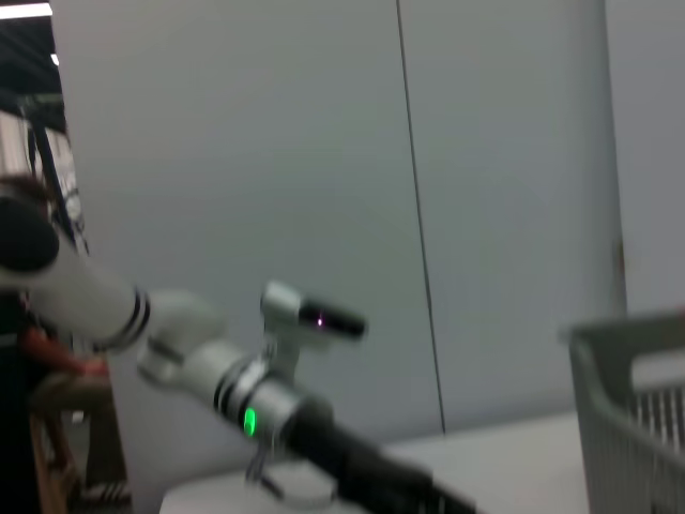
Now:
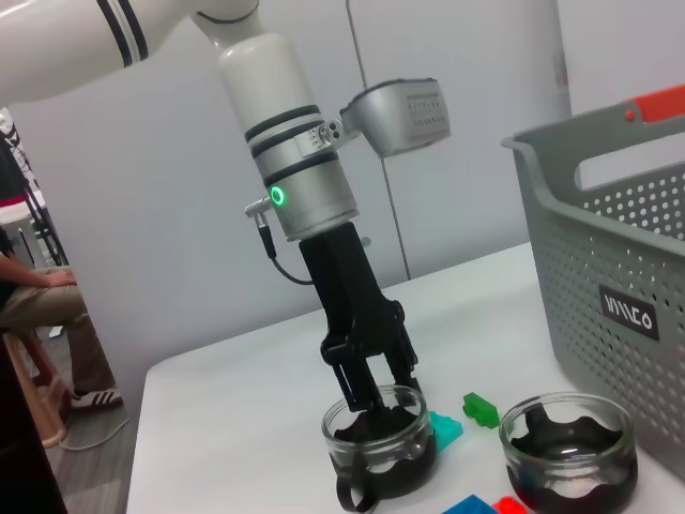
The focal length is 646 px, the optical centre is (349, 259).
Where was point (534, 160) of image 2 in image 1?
[591, 358]
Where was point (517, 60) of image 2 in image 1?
[578, 238]
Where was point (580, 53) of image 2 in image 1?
[642, 242]
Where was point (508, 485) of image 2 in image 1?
out of view
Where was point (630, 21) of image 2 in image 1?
out of view
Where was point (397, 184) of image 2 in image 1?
[445, 340]
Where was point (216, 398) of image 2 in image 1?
out of view
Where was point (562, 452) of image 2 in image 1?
out of view
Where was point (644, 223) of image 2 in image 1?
out of view
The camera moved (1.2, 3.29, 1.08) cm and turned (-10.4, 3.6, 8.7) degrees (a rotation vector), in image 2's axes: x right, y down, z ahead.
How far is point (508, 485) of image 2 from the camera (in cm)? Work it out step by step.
Match in image 1: out of view, so can't triangulate
Depth by eye ≈ 42.9 cm
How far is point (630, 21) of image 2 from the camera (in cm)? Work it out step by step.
Match in image 1: out of view, so can't triangulate
Depth by eye ≈ 70.8 cm
